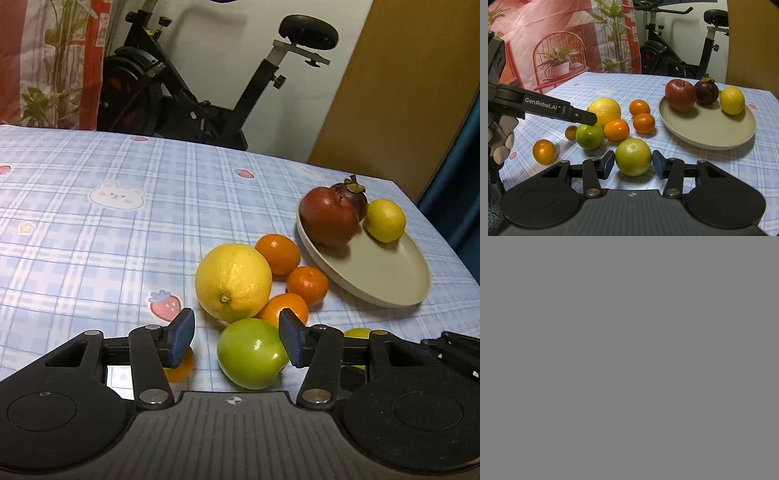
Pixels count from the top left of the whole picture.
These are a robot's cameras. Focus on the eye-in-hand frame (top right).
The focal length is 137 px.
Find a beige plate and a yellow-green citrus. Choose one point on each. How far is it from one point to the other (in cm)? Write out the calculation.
Beige plate: pixel (706, 134), depth ≈ 20.3 cm
Yellow-green citrus: pixel (633, 157), depth ≈ 13.2 cm
Offset in the image plane ≈ 12.3 cm
Depth offset = 20.3 - 13.2 = 7.1 cm
Straight-line distance = √(offset in the image plane² + depth offset²) = √(12.3² + 7.1²) = 14.2 cm
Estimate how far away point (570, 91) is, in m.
0.457
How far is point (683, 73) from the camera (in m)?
0.932
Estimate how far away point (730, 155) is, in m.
0.162
